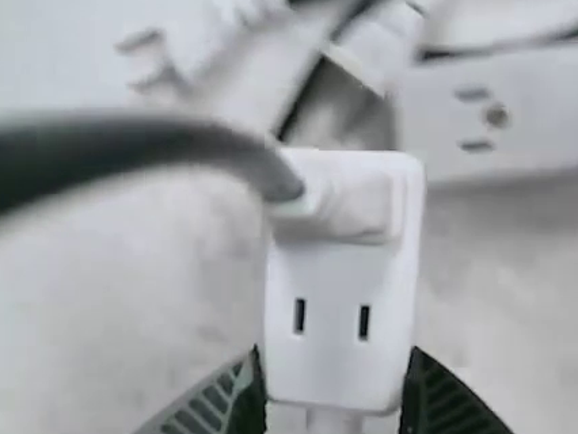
depth of the socket near (x=333, y=320)
(in inches) Digits only.
=> 4.6
Which lies at a shorter distance from the camera: the spot at pixel (x=415, y=170) or the spot at pixel (x=158, y=29)?
=> spot at pixel (x=415, y=170)
Find the depth of the loose plug near (x=177, y=49). (in inches) Digits only.
=> 8.0
Camera-wise, the spot at pixel (x=221, y=319) or the spot at pixel (x=562, y=19), which is closer?
=> spot at pixel (x=562, y=19)
